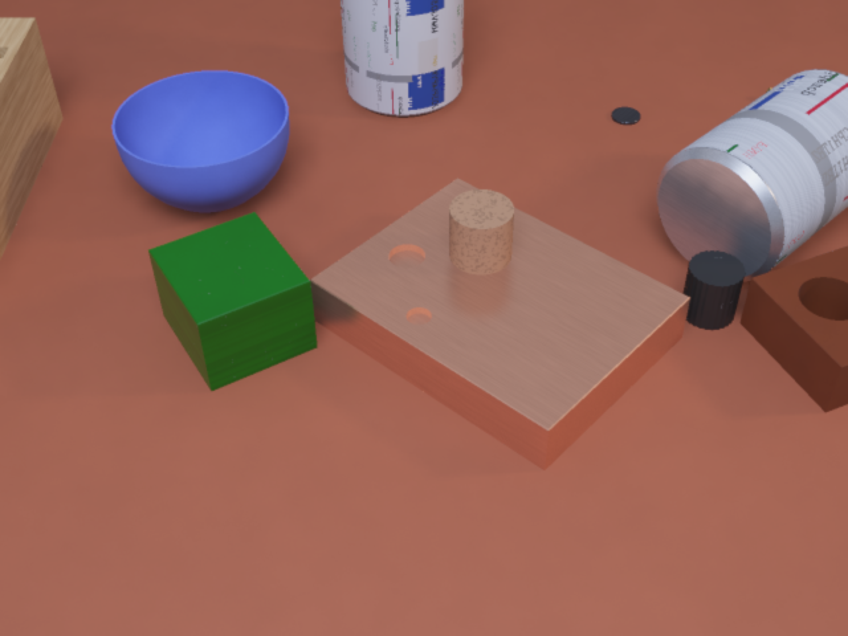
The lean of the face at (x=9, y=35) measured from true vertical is 90 degrees.
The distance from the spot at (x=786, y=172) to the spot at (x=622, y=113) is 17.3 centimetres.
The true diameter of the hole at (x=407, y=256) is 1.8 centimetres.
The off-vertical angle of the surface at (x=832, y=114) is 68 degrees.
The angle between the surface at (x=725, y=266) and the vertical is 90 degrees.
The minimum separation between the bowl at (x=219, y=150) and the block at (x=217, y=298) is 3.6 centimetres.
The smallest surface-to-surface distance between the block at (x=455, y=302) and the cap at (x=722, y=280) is 1.1 centimetres.
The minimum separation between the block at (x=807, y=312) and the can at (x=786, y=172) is 0.5 centimetres.
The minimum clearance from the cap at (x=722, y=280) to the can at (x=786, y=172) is 0.7 centimetres.
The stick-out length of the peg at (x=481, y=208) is 2.8 centimetres.
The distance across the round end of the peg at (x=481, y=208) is 3.1 centimetres.
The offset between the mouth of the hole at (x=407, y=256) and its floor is 0.4 centimetres.
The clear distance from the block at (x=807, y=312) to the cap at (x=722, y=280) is 0.3 centimetres.
